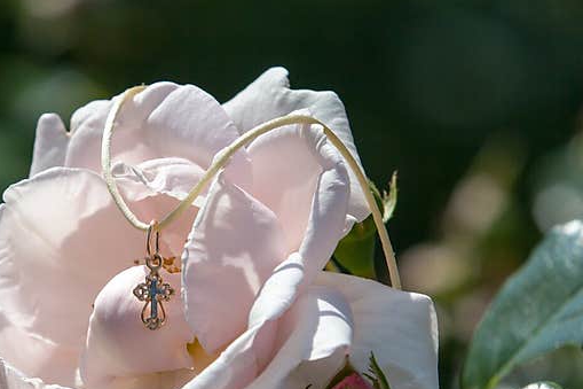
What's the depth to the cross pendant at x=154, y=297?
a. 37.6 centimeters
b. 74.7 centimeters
a
